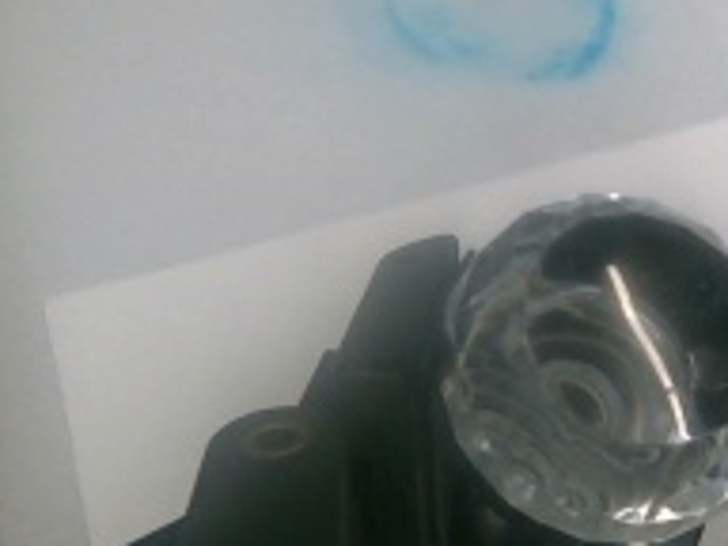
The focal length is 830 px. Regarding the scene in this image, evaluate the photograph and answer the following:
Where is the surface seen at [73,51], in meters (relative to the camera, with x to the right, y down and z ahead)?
(-0.053, -0.042, 0.170)

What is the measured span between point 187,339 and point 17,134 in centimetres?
5.1

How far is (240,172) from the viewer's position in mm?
157

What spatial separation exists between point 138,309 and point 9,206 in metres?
0.030

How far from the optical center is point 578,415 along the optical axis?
0.253 feet

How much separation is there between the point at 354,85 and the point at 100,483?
84mm

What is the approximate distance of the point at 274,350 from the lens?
14.3cm

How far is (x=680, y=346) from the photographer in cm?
7.7

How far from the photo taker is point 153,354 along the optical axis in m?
0.144

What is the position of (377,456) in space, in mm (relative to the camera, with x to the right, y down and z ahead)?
(2, 17, 77)

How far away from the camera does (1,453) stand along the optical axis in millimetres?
139

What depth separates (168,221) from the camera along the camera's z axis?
0.505ft

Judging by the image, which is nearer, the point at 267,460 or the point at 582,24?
the point at 267,460

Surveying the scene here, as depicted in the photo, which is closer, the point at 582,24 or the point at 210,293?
the point at 210,293

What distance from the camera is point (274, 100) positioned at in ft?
0.537

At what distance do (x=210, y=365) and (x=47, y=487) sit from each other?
0.096ft

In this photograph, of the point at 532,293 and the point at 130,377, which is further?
the point at 130,377
